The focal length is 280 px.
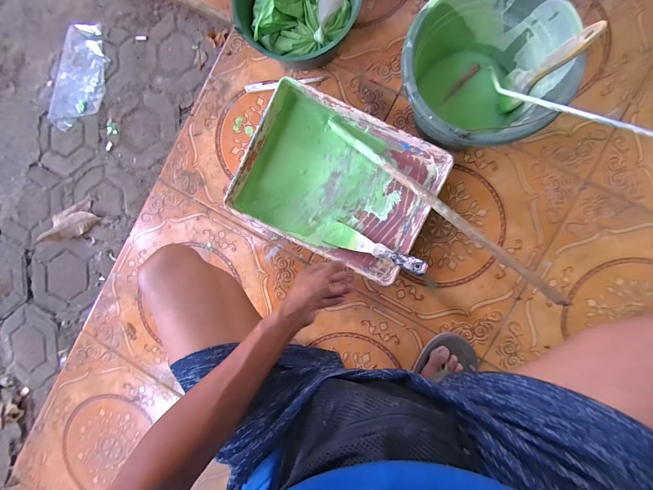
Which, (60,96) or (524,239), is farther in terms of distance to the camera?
(60,96)

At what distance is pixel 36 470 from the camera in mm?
676

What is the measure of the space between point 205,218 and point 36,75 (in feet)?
2.04

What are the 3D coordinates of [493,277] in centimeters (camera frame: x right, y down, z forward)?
(33.4, 6.6, 55.3)

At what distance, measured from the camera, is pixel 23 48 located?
0.72 meters

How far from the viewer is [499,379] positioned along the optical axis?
36.4 centimetres

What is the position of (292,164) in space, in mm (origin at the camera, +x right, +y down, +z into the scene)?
(-72, -170, 583)

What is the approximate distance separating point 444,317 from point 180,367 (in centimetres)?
47.8

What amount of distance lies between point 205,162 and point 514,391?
691 mm

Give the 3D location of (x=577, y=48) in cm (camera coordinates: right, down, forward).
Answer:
(34.6, -27.1, 37.9)

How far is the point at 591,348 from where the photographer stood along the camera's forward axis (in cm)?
31.9

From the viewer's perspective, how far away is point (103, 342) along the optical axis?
65.8 centimetres

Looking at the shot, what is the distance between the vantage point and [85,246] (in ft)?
2.28

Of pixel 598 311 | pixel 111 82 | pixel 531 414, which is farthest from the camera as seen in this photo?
pixel 111 82

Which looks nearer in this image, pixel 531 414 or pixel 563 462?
pixel 563 462

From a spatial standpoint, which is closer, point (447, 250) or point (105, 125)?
point (447, 250)

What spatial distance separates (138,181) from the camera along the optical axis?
0.67m

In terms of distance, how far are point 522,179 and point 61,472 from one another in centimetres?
124.3

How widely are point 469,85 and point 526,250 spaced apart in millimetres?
337

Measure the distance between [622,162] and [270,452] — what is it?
77.1 cm

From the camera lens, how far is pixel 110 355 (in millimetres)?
660

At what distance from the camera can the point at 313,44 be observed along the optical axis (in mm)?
533

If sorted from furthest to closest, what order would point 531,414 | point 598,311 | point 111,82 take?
point 111,82 → point 598,311 → point 531,414
